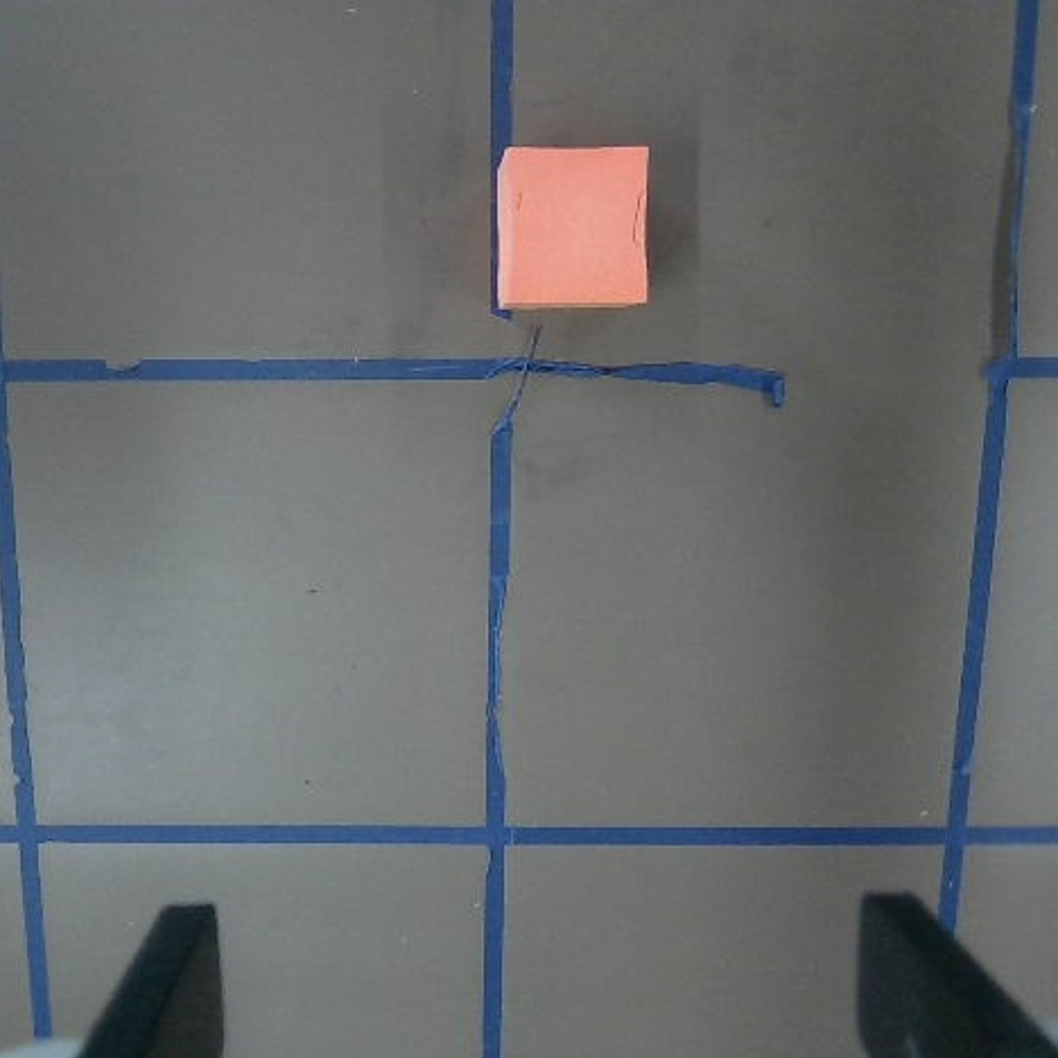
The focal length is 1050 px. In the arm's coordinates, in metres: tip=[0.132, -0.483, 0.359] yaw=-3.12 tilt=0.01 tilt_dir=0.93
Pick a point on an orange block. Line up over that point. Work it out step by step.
Orange block: pixel (573, 202)
Spot straight below the gripper: (487, 582)
Offset right in the image ≈ 0.038 m
Offset up in the image ≈ 0.167 m
Image right, in the arm's axes = (cos(yaw), sin(yaw)) = (cos(-3.12), sin(-3.12)) = (-1.000, -0.022)
Image up, in the arm's axes = (-sin(yaw), cos(yaw)) = (0.022, -1.000)
Move = offset right × image right + offset up × image up = 0.038 × (-1.000, -0.022) + 0.167 × (0.022, -1.000) = (-0.034, -0.168) m
New position = tip + move = (0.132, -0.483) + (-0.034, -0.168) = (0.098, -0.651) m
Distance to move = √((-0.034)² + (-0.168)²) = 0.171 m
Lined up before moving (within 0.02 m)? 0.171 ≥ 0.02, so no
